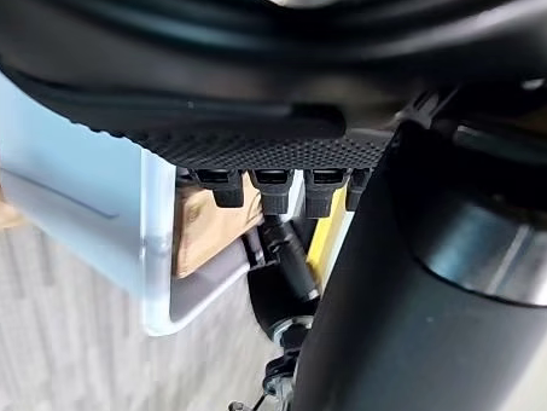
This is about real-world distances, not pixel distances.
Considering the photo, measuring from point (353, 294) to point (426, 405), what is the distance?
0.026 meters

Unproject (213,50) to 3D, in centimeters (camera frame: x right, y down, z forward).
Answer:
(-0.8, -2.0, 5.2)

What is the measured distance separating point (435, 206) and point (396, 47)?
2.3 cm

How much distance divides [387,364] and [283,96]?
5.0cm

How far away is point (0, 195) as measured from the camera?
53.1 cm

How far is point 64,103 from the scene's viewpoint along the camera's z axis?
2.61 inches

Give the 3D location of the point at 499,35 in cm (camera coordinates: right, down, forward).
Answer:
(2.7, -2.1, 4.5)

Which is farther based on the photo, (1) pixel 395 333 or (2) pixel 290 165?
(2) pixel 290 165

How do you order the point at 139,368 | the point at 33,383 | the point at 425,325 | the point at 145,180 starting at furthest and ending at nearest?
the point at 139,368
the point at 33,383
the point at 145,180
the point at 425,325

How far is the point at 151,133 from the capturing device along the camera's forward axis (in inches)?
2.95

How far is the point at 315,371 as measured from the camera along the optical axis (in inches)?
2.99

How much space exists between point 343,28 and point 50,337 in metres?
1.130

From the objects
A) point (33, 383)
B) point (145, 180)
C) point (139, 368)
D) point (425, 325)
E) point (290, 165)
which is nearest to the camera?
point (425, 325)

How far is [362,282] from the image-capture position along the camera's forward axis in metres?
0.063

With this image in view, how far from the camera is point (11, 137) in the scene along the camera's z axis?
18.60 inches

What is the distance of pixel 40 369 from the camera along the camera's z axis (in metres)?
0.957

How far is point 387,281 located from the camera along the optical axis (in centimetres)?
5.9

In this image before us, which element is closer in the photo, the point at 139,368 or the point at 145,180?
the point at 145,180

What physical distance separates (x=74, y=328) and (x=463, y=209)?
1.165m

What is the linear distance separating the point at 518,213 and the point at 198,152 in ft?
0.230

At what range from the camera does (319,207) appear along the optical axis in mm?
163

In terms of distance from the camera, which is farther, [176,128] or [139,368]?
[139,368]

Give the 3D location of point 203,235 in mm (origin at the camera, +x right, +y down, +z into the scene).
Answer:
(-97, 42, 519)
